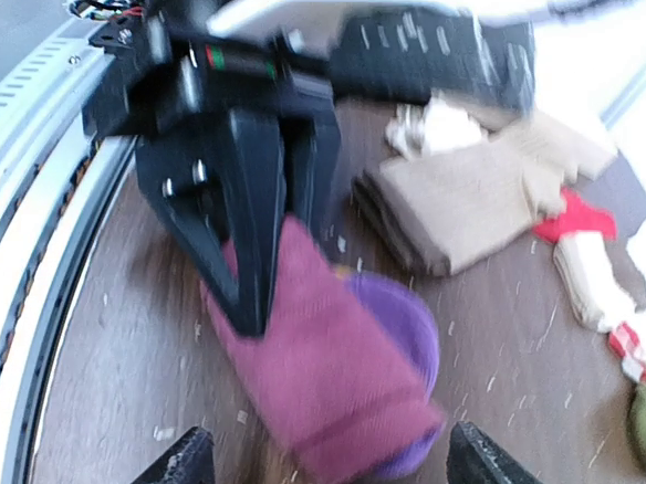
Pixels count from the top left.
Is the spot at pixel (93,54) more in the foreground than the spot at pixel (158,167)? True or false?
false

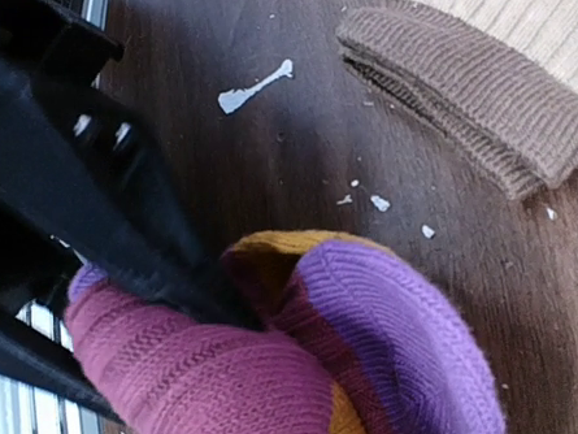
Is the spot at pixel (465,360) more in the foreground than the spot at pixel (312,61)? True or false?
true

